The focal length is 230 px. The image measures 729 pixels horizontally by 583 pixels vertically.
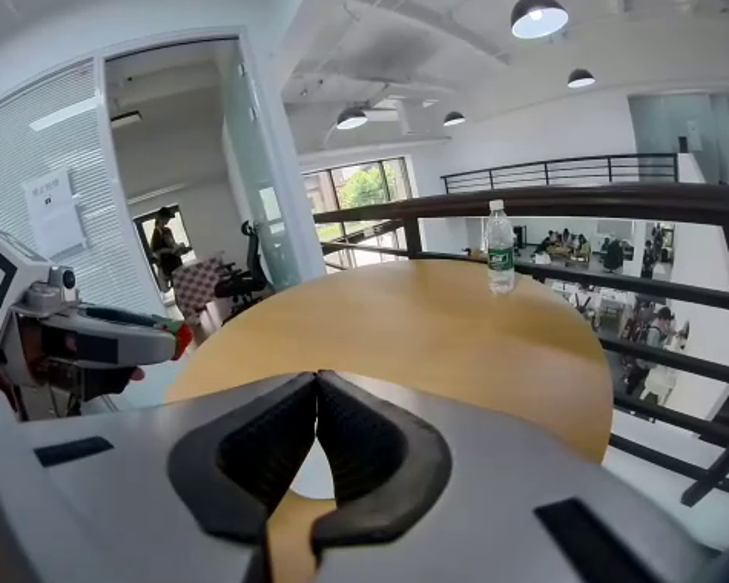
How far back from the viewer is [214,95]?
2278 millimetres

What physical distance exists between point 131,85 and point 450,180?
7.49 meters

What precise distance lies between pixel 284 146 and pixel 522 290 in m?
1.43

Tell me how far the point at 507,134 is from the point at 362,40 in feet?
13.36

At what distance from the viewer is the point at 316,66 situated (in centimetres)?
266.9

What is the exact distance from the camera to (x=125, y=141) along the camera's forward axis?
1.93 m

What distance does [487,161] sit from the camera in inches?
207.51

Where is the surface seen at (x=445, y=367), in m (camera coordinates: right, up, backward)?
(0.146, -0.136, -0.412)

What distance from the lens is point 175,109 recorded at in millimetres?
2114

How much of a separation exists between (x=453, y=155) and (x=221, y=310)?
6.89m

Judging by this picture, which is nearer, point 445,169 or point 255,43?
point 255,43

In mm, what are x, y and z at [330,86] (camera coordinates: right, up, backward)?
(-495, 3865, -3336)

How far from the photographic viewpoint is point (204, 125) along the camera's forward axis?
264.2 centimetres

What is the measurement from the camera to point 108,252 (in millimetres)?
770

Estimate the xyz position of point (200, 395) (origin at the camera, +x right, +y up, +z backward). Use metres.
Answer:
(-0.351, -0.246, -0.424)

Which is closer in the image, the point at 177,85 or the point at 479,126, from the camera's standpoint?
the point at 177,85

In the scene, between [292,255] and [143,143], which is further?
[143,143]

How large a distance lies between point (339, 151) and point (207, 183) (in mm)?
2752

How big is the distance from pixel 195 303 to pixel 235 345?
2476 millimetres

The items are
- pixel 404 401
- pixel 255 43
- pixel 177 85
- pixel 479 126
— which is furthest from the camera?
pixel 479 126

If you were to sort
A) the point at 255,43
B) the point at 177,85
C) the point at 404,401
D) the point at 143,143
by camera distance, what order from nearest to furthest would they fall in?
the point at 404,401 < the point at 255,43 < the point at 177,85 < the point at 143,143

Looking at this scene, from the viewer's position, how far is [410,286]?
74.5cm

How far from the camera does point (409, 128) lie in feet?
11.82
